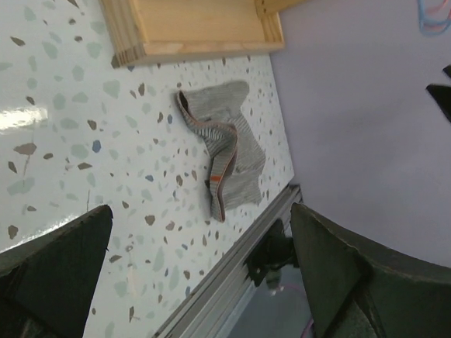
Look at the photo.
Give the along-axis distance from the fingertip plane to the striped cloth @ 210,109. (Unit: mm) 353 millimeters.
